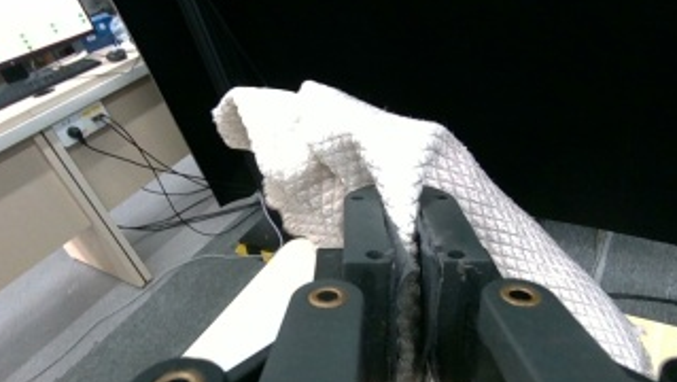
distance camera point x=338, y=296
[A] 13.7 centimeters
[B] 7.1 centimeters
[B]
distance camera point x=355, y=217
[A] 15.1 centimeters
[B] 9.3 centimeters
[B]
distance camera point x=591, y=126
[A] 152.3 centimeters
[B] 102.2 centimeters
[B]
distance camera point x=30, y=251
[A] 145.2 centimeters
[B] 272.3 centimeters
[A]
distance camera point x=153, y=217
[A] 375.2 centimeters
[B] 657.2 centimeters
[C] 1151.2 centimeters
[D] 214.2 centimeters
[D]
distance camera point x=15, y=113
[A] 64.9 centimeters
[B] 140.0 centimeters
[B]
